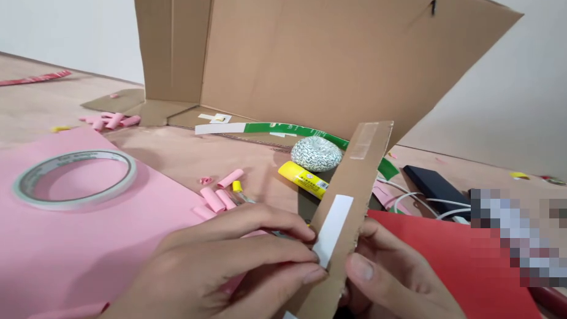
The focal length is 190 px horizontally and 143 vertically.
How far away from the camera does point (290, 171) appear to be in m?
0.288

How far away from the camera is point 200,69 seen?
32.2cm

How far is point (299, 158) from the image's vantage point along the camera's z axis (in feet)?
0.950

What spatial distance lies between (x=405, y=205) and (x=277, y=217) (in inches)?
10.86

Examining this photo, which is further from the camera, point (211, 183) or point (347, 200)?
point (211, 183)

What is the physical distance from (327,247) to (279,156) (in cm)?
20.9

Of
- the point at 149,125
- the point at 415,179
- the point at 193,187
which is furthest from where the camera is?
the point at 415,179

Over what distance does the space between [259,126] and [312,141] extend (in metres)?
0.106

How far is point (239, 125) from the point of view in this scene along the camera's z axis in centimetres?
32.2

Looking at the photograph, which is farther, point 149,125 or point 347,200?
point 149,125

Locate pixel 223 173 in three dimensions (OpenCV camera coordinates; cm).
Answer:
(-8.4, 2.4, 27.8)

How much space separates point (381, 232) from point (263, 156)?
209 mm

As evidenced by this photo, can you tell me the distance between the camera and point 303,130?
1.232ft

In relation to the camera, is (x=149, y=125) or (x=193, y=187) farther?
(x=149, y=125)

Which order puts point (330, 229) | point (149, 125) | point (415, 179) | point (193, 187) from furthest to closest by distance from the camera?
point (415, 179), point (149, 125), point (193, 187), point (330, 229)

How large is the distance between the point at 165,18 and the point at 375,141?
357 mm

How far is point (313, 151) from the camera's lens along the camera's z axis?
279 millimetres

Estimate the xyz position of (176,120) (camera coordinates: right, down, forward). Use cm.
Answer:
(-18.7, -9.0, 33.1)

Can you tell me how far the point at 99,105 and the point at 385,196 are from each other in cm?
51.9

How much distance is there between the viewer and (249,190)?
0.872 feet

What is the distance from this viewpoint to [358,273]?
0.429ft

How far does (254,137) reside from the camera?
34.5cm

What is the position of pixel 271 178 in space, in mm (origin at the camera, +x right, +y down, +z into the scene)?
(-17, 36, 292)
